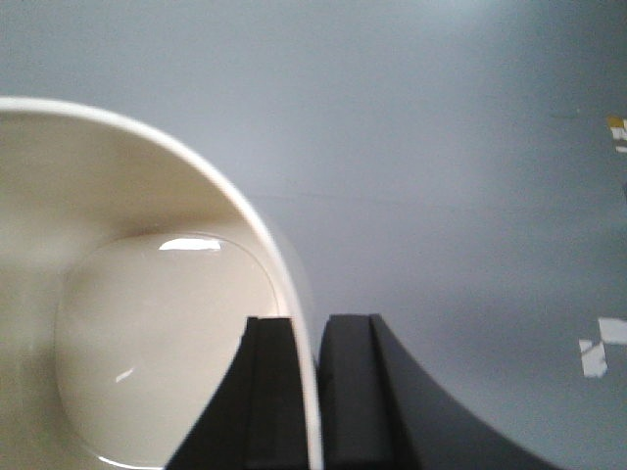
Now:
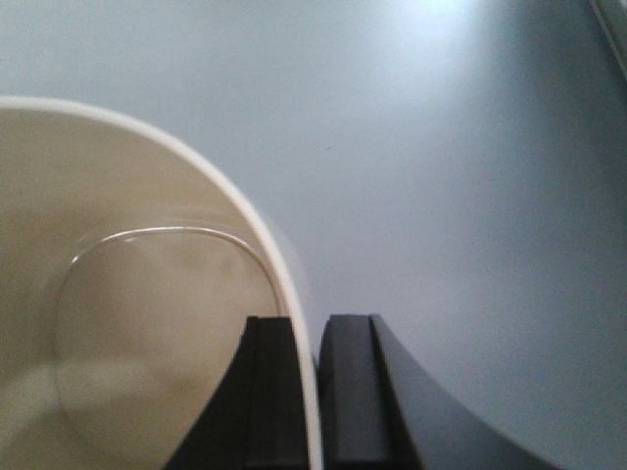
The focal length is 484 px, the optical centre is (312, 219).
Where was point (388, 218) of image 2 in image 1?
[388, 220]
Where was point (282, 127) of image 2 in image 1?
[283, 130]
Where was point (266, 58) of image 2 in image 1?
[267, 61]
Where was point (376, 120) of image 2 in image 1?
[376, 123]
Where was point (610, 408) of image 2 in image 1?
[607, 407]
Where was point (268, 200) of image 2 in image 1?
[270, 202]
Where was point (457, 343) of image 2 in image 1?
[456, 343]
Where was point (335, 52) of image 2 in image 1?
[335, 55]
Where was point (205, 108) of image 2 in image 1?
[206, 110]
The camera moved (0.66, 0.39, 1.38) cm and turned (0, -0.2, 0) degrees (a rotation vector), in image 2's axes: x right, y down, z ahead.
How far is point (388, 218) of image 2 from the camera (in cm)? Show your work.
In image 1: (388, 220)
Lens distortion: small
Without the rotation = (388, 220) rotated by (0, 0.2, 0) degrees = (390, 220)
Shift in x = 390 − 388 = 2 px, too small to triangulate
Estimated depth ≈ 115.4 cm
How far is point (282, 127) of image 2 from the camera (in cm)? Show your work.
In image 1: (283, 130)
Lens distortion: small
Without the rotation = (283, 130) rotated by (0, 0.2, 0) degrees = (285, 130)
Shift in x = 285 − 282 = 3 px, too small to triangulate
Estimated depth ≈ 130.1 cm
